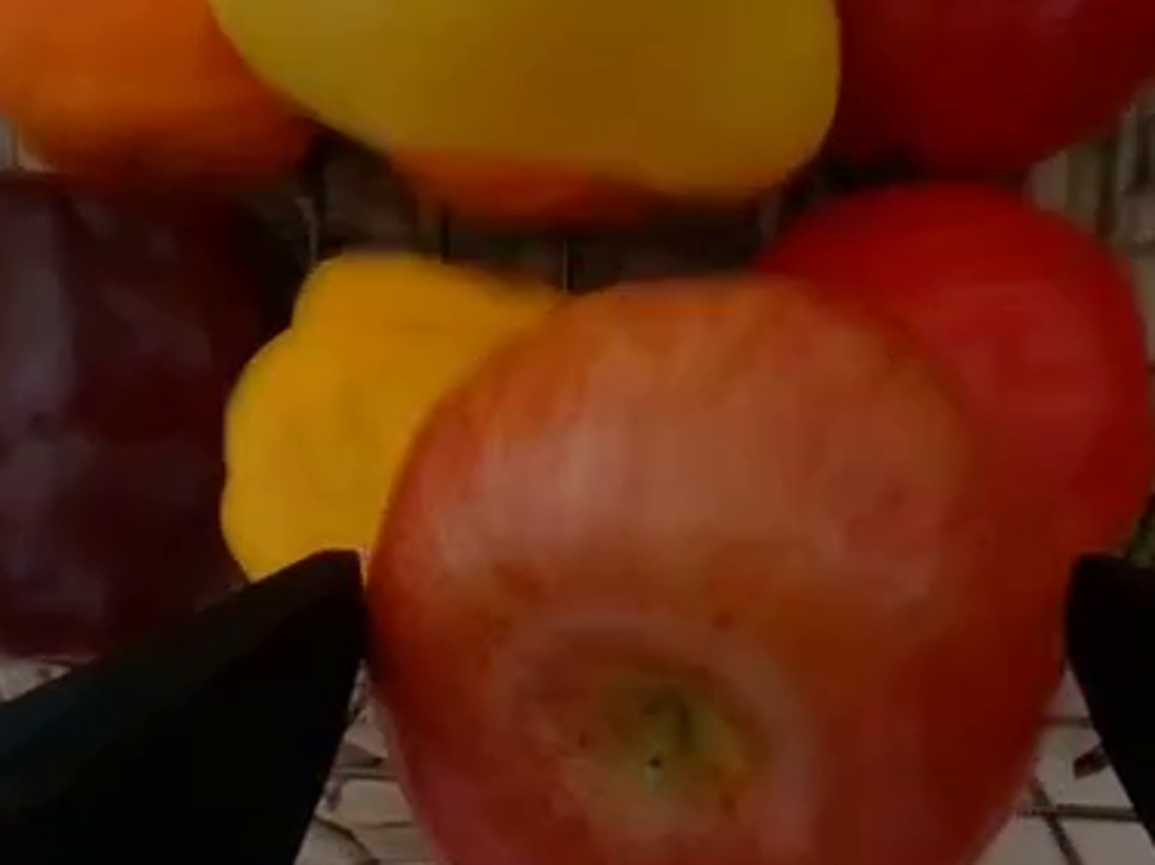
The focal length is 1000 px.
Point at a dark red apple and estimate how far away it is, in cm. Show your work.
Position in the image: (60, 318)
Endpoints: (11, 654), (77, 194)
Size in pixels = √((77 − 11)² + (654 − 194)²) = 465 px
Actual size ≈ 7.8 cm
Depth = focal length × actual size ÷ size in pixels = 1000 × 7.8 ÷ 465 = 16.8 cm
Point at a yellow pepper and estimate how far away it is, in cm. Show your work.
Position in the image: (401, 315)
Endpoints: (235, 549), (451, 268)
Size in pixels = √((451 − 235)² + (549 − 268)²) = 354 px
Actual size ≈ 5.9 cm
Depth = focal length × actual size ÷ size in pixels = 1000 × 5.9 ÷ 354 = 16.7 cm
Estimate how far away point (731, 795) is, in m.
0.094
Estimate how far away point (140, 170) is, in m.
0.175
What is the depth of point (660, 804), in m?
0.095
